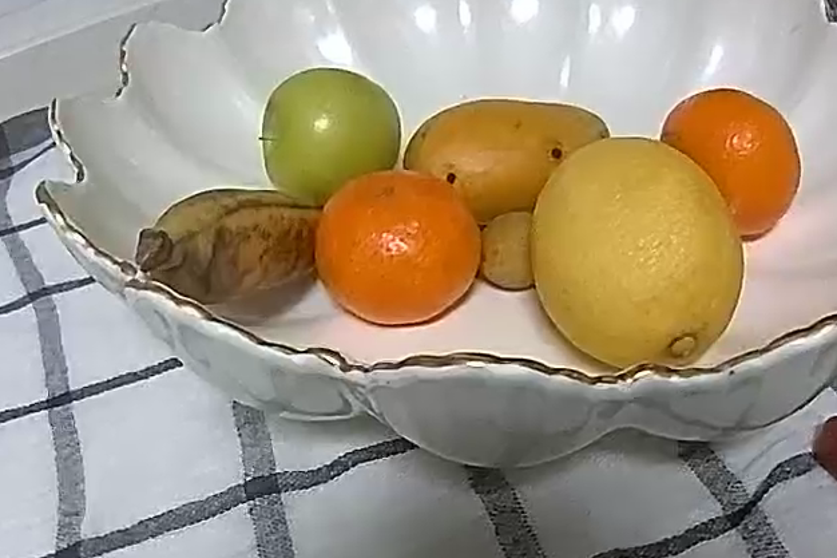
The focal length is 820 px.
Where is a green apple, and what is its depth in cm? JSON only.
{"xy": [332, 134], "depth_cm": 25.4}
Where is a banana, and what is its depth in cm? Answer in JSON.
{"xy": [230, 250], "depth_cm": 19.1}
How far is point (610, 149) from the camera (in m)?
0.190
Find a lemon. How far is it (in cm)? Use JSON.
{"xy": [635, 250], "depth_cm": 17.7}
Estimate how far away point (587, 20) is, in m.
0.315
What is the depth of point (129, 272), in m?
0.171
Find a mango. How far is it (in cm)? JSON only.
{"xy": [502, 153], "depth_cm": 23.9}
